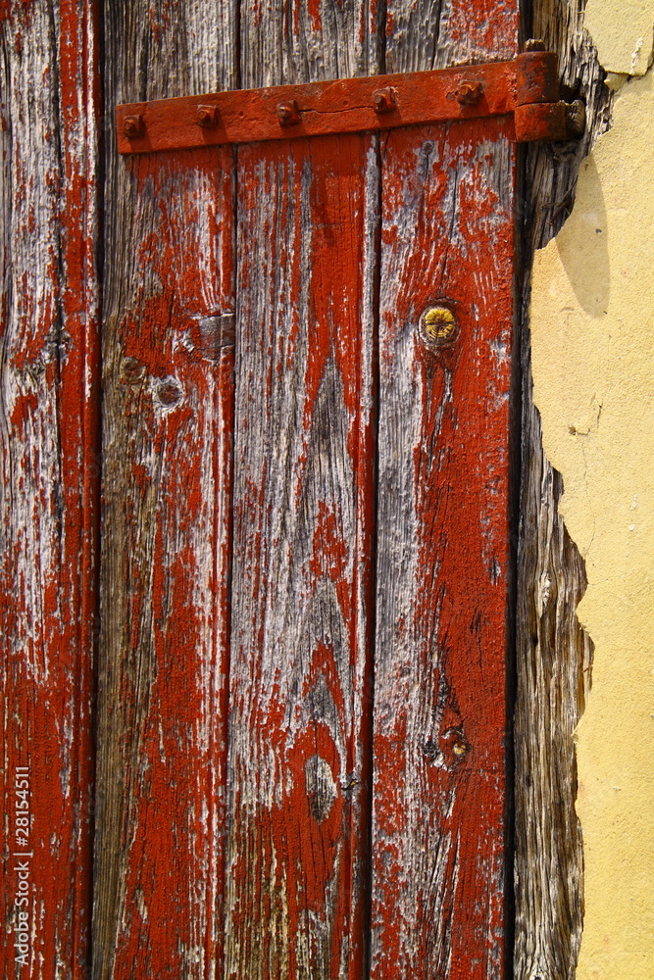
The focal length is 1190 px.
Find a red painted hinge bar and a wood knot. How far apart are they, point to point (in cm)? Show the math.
Red painted hinge bar: at (359, 106), depth: about 85.1 cm
Wood knot: at (320, 787), depth: about 86.3 cm
Offset across the image: about 49.1 cm
Depth offset = 86.3 - 85.1 = 1.2 cm
Distance = sqrt(offset across the image^2 + depth offset^2) = sqrt(49.1^2 + 1.2^2) = 49.1 cm
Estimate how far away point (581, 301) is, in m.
0.802
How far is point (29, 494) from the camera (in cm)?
94.3
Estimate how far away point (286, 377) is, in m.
0.882
